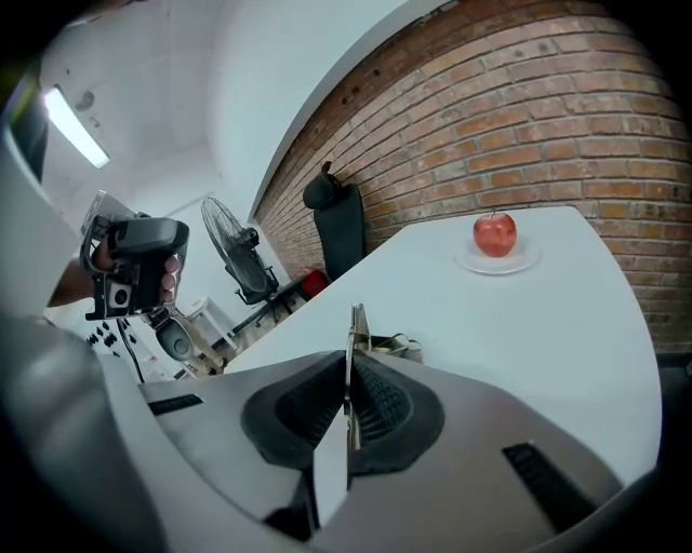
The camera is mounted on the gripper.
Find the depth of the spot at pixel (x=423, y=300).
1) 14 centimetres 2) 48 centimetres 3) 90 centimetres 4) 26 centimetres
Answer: 4)
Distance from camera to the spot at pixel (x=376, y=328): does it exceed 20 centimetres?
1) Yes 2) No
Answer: 1)
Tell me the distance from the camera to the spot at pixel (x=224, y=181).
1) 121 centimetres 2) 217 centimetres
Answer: 2)
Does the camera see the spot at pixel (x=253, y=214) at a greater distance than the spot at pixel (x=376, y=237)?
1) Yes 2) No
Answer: 1)
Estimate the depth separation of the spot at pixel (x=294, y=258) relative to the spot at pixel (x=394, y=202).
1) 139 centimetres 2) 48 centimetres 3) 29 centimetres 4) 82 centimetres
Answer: 1)
